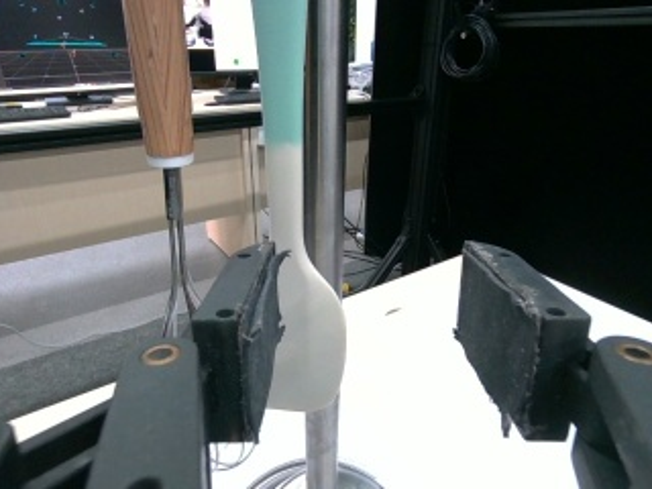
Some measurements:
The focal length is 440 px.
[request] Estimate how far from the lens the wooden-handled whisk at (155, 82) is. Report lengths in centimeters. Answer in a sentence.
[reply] The wooden-handled whisk at (155, 82) appears at a camera distance of 14.2 cm.
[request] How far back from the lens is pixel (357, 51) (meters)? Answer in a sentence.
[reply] Seen from the camera, pixel (357, 51) lies at a depth of 2.298 m.
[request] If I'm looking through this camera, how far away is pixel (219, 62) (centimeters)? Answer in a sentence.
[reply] Seen from the camera, pixel (219, 62) lies at a depth of 168.6 cm.
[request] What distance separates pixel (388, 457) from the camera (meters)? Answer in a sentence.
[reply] Measured from the camera, pixel (388, 457) is 0.359 m away.
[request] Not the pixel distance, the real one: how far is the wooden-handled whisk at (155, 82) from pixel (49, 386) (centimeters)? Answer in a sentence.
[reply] The straight-line distance between the wooden-handled whisk at (155, 82) and pixel (49, 386) is 142.1 cm.
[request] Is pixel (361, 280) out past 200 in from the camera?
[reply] No
